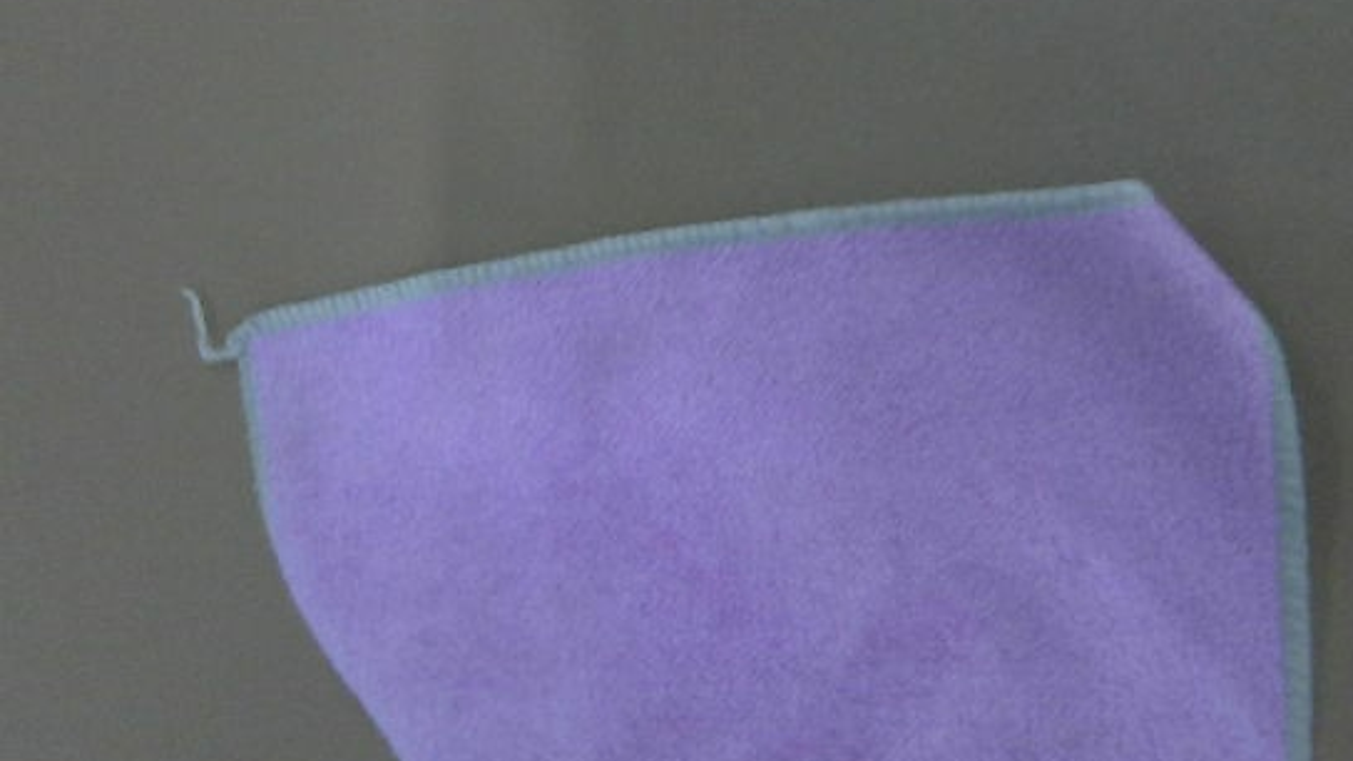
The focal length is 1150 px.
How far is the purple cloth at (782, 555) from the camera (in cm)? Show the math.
Actual size ≈ 22.5 cm
Edge pixels: (296, 598), (1297, 511)
Size in pixels = √((1297 − 296)² + (598 − 511)²) = 1005 px
Depth = focal length × actual size / size in pixels = 1150 × 22.5 / 1005 = 25.7 cm
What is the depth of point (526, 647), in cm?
25.8
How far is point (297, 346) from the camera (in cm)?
27.3
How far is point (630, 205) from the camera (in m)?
0.260
